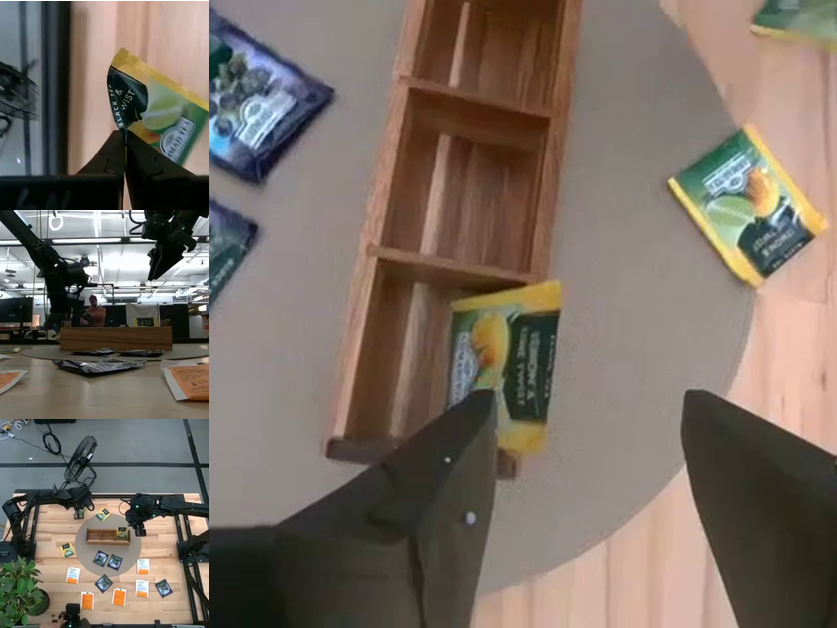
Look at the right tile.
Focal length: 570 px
Input: If I wanted my jaws lined up with the yellow packet near (x=508, y=363), how far would I slide sideways?
Output: 0.026 meters to the left.
Input: From the fingertips, how far forward (along the gripper axis) is the yellow packet near (x=508, y=363)?
Output: 0.112 meters.
